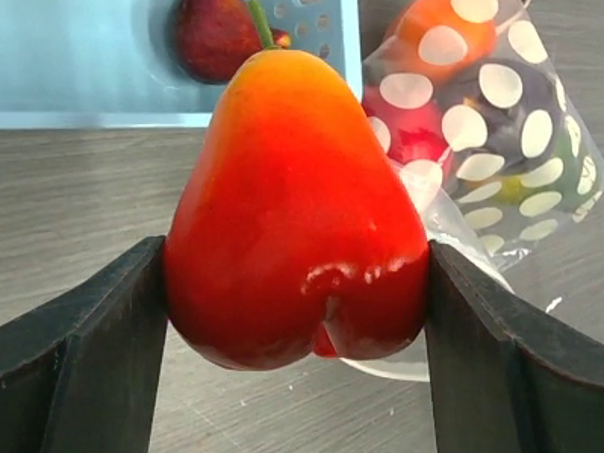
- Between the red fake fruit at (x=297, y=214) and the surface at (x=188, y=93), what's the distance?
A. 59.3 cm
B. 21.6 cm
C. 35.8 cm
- B.
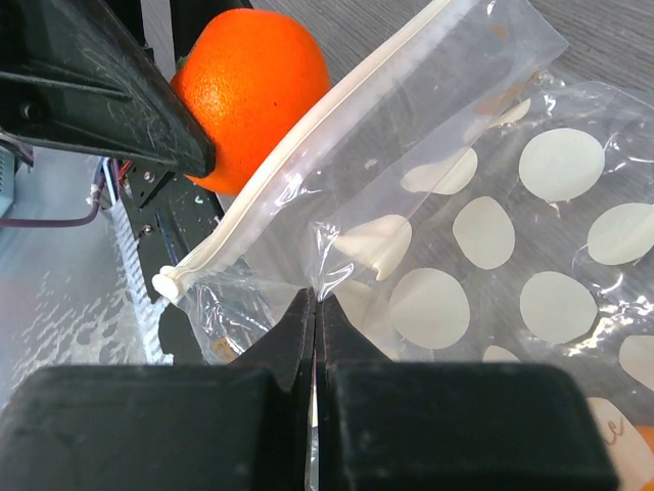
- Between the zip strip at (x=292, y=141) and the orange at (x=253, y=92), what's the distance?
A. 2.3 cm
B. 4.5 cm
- A.
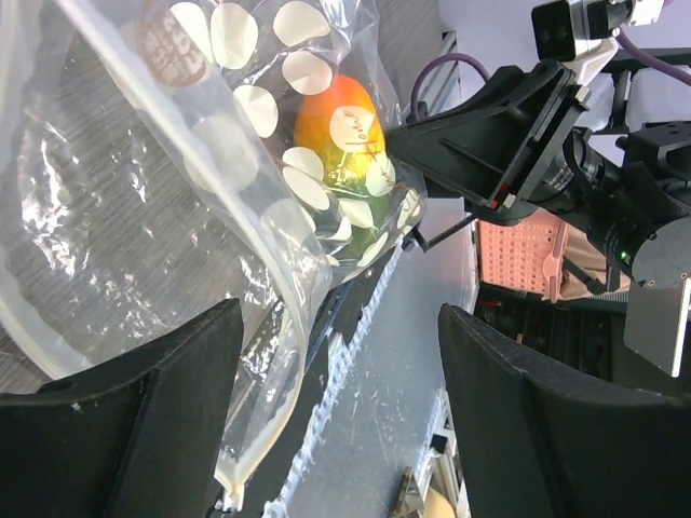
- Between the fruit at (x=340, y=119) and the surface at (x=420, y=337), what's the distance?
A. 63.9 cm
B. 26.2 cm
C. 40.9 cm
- C.
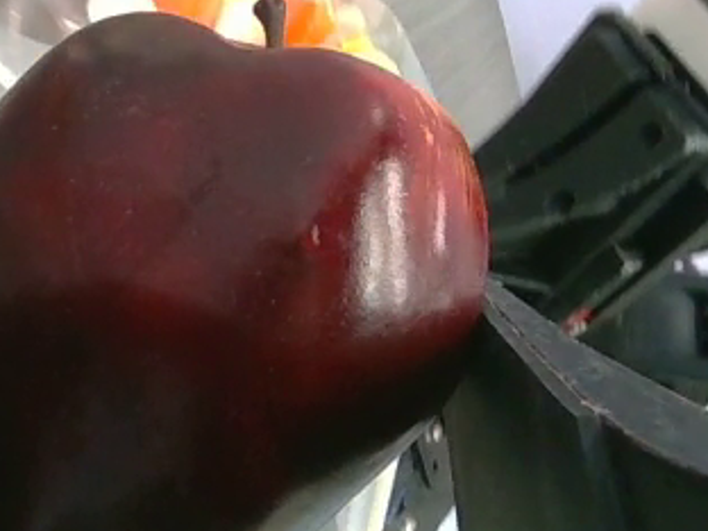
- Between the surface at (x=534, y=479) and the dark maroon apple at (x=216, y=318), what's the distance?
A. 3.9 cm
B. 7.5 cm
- A.
